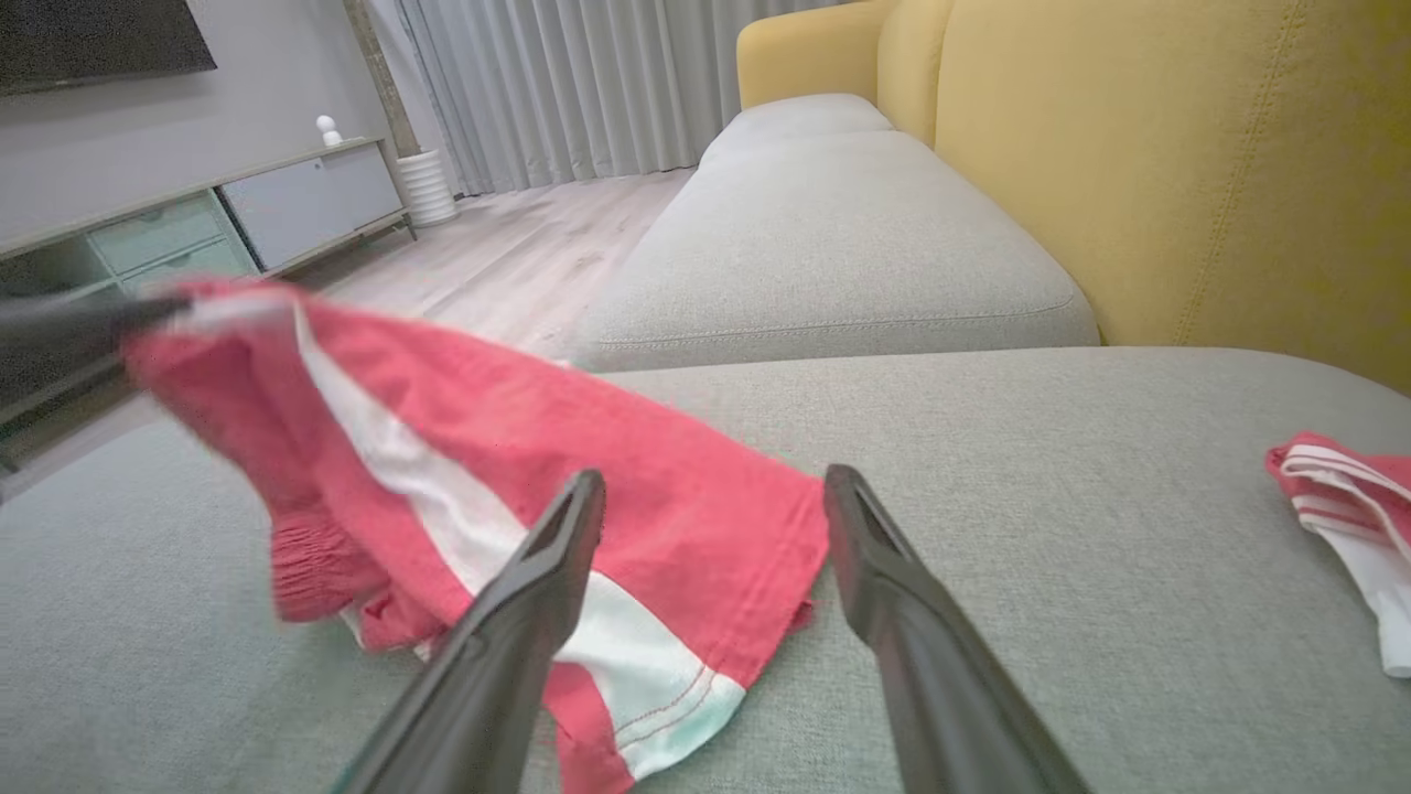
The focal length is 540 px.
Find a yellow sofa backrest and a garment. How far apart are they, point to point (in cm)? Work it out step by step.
Yellow sofa backrest: at (1156, 167), depth ~ 45.3 cm
Garment: at (495, 442), depth ~ 21.6 cm
Offset across the image ~ 53.0 cm
Depth offset = 45.3 - 21.6 = 23.7 cm
Straight-line distance = sqrt(offset across the image**2 + depth offset**2) = sqrt(53.0**2 + 23.7**2) = 58.1 cm
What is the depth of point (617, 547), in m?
0.211
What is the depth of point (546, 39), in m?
3.046
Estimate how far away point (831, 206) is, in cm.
75.6
